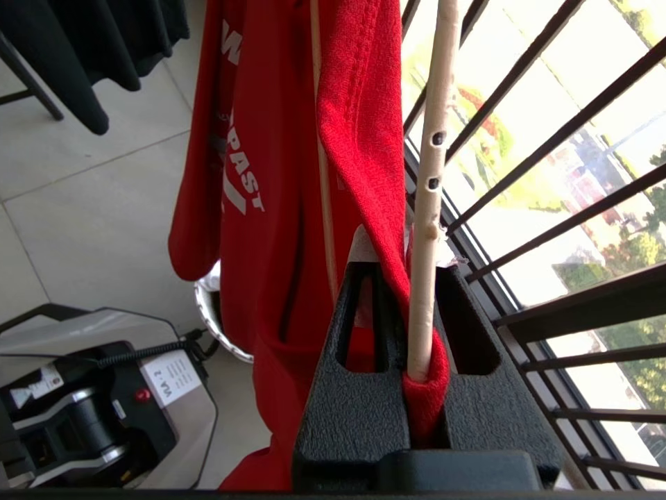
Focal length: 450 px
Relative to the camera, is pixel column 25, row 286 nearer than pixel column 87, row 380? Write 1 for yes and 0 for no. 0
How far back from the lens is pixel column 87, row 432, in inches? 39.6 inches
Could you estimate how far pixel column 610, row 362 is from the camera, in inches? 32.2 inches
